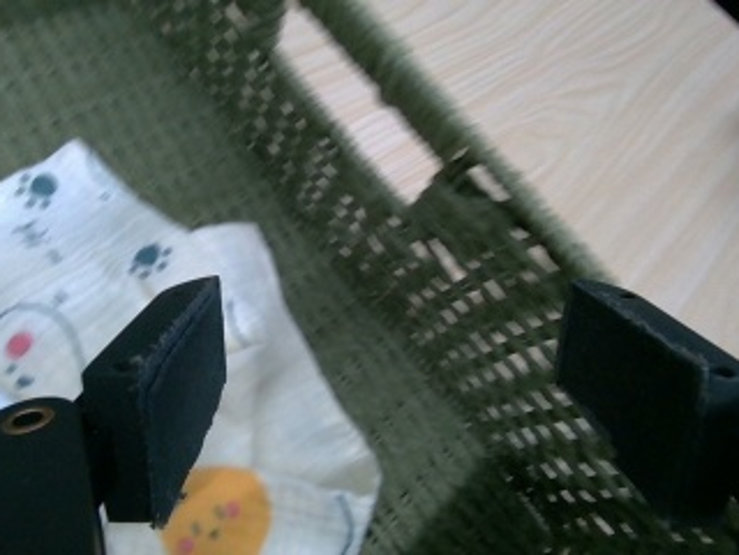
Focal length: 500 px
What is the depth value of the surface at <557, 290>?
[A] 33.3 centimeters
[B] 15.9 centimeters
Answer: B
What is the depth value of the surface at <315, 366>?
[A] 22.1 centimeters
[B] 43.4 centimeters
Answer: A
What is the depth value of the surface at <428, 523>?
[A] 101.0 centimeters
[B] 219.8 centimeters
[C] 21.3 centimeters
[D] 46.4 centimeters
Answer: C
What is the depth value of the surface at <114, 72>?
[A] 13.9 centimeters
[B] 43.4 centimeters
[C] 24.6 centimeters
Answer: C
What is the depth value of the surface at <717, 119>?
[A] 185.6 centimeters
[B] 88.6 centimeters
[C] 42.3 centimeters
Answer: C
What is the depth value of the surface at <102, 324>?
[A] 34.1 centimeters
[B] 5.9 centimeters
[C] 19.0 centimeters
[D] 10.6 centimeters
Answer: C
